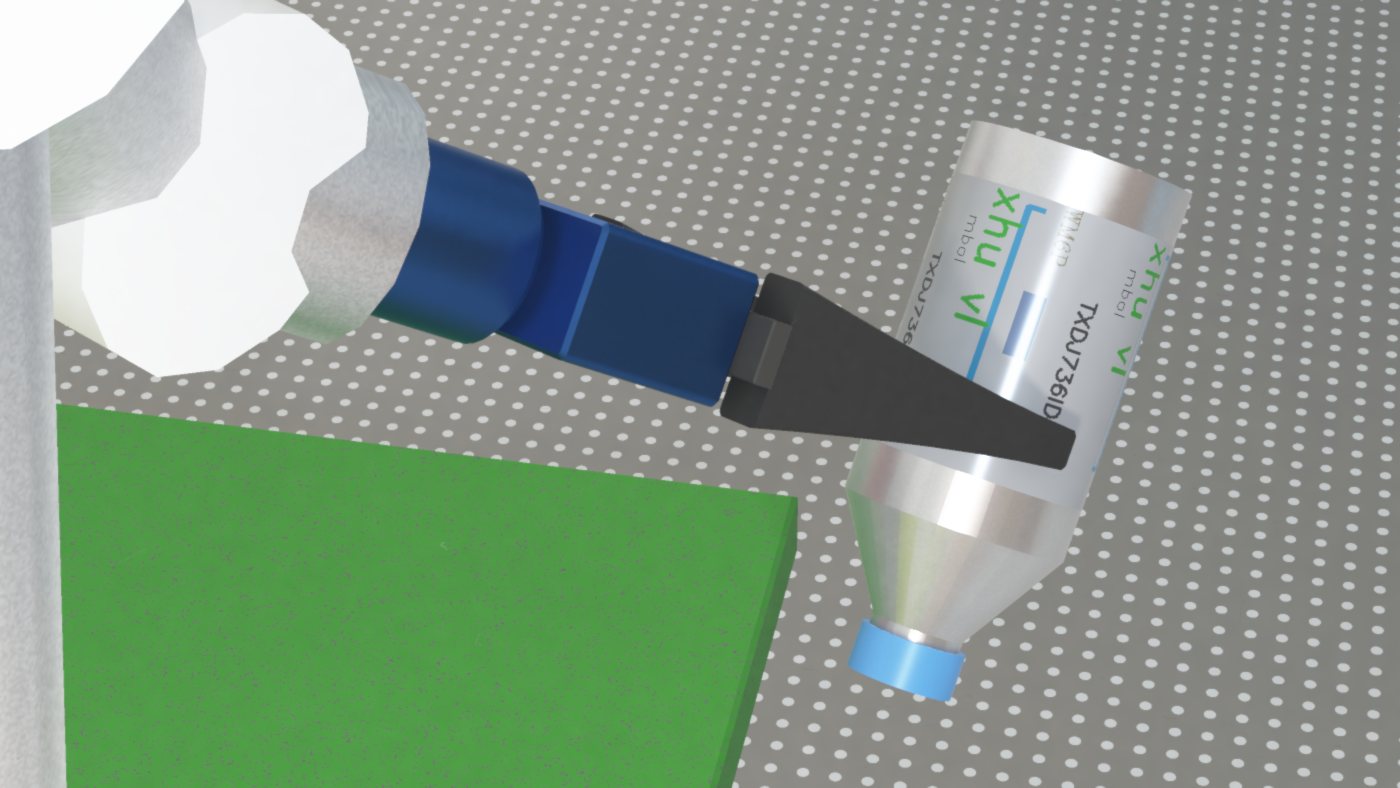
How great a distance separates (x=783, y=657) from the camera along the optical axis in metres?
2.274

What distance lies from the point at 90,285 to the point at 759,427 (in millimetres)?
179

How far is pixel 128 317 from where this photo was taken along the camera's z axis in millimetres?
673

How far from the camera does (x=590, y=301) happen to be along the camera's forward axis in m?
0.739

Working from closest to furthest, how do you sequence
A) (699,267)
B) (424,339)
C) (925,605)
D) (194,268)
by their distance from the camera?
(194,268) < (699,267) < (925,605) < (424,339)

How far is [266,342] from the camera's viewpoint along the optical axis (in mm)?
2575

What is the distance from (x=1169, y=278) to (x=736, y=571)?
155.1 centimetres

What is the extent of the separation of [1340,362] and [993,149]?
69.30 inches

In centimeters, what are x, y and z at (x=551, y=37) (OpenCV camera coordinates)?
(-13.8, -33.2, 295.0)

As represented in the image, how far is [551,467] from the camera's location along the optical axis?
47.02 inches

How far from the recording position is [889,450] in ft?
2.783

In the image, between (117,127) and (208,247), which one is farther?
(208,247)

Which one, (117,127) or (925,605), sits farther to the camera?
(925,605)

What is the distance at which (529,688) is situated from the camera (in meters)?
1.098

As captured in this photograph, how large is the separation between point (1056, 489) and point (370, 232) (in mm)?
222

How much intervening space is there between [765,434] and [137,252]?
182.0 centimetres

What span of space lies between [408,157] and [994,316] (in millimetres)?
189

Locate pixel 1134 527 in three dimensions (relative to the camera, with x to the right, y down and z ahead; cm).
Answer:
(32.8, 10.1, 238.7)

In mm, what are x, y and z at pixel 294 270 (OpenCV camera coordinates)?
(-91, -28, 710)

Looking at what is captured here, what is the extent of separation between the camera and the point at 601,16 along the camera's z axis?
117.30 inches

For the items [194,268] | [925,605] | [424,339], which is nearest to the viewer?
[194,268]

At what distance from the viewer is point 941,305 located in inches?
33.31
